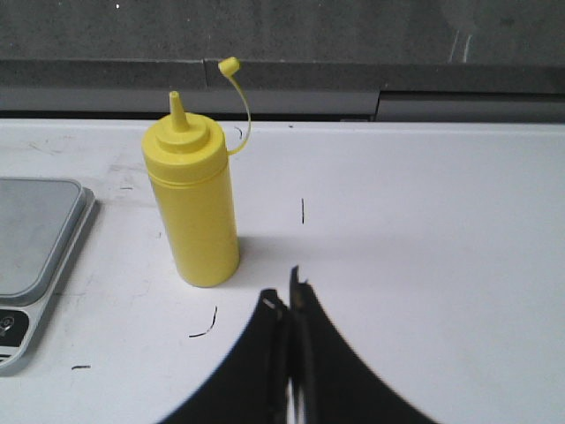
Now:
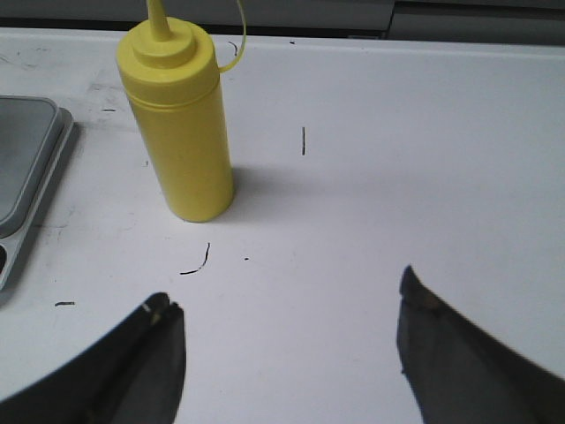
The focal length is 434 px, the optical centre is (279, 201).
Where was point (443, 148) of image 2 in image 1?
[430, 216]
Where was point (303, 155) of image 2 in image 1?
[302, 223]
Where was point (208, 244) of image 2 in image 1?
[216, 307]
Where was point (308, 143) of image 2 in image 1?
[307, 213]
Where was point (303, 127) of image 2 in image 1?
[302, 199]
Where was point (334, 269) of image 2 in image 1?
hidden
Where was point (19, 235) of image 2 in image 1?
[41, 303]
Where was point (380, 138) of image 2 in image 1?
[371, 208]
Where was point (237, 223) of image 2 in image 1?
[243, 288]
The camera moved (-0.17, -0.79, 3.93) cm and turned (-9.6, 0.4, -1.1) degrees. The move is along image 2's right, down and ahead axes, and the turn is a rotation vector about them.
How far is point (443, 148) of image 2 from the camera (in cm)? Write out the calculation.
Match in image 1: (430, 216)
Lens distortion: small
Corrected for the turn = (430, 216) rotated by (9.6, -0.4, 1.1) degrees = (428, 146)
Disparity in x = 428 - 443 = -15 px
Pixels from centre = 428 - 279 = 149 px
Depth = (focal length * move right - pixels from centre * move ahead) / disparity = (434 * (-0.17) - 149 * 3.93) / (-15) = (-73.78 - 585.57) / (-15) = -659.35 / (-15) = 44.0 cm
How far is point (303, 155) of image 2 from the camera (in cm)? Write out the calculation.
Match in image 1: (302, 223)
Lens distortion: small
Corrected for the turn = (302, 223) rotated by (9.6, -0.4, 1.1) degrees = (299, 150)
Disparity in y = 150 - 155 = -5 px, too small to triangulate
Depth by eye ≈ 44.0 cm
